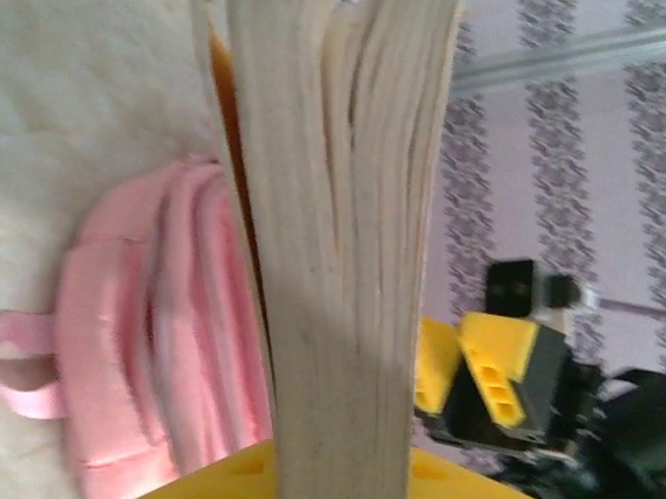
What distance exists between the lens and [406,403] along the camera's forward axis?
0.057 m

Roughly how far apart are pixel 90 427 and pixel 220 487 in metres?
0.282

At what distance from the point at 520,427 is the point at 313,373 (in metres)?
0.257

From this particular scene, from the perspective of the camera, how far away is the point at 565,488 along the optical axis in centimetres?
34.0

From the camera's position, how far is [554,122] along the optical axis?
2.646ft

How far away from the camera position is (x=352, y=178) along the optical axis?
0.175 ft

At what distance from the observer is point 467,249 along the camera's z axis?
0.821 metres

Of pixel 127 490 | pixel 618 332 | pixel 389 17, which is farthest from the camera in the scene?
pixel 618 332

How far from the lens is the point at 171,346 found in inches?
12.50

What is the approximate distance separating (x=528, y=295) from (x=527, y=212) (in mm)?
488

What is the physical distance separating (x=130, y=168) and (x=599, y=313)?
2.066ft

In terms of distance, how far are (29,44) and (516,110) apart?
2.233 feet

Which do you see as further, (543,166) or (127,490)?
(543,166)

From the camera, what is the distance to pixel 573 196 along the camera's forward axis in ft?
2.553

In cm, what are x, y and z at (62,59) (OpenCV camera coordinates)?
(-18.7, -13.1, 37.8)

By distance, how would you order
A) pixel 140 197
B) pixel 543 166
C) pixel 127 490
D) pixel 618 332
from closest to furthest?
1. pixel 127 490
2. pixel 140 197
3. pixel 618 332
4. pixel 543 166

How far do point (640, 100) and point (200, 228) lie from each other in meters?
0.686

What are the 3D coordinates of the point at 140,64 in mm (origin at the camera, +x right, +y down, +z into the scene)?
(-160, -153, 455)

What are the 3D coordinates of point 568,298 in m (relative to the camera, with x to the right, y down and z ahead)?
(0.152, 0.032, 0.343)

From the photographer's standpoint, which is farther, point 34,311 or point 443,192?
point 443,192

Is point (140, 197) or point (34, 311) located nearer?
point (34, 311)

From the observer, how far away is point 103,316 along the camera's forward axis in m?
0.312

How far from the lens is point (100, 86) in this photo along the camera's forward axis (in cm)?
41.0
